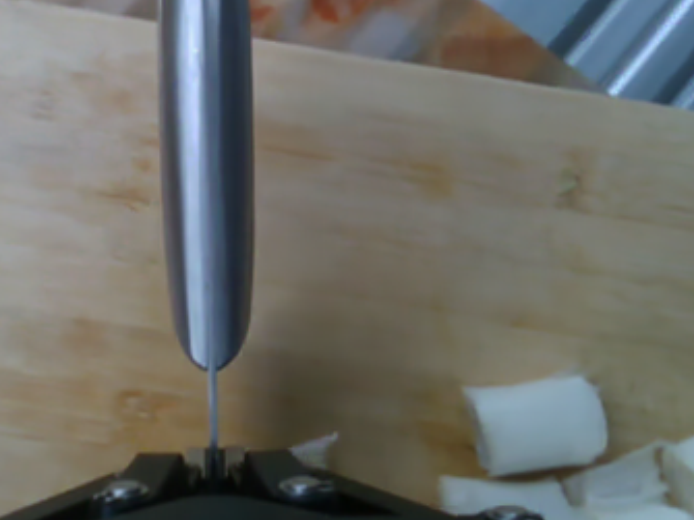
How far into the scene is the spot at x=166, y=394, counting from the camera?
It's roughly 296 millimeters from the lens.
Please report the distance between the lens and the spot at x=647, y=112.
It's 318 millimeters away.
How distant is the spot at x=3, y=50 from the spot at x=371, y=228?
~132 millimeters
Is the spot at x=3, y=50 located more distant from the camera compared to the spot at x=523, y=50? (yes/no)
no
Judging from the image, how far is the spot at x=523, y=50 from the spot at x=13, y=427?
roughly 212 millimeters
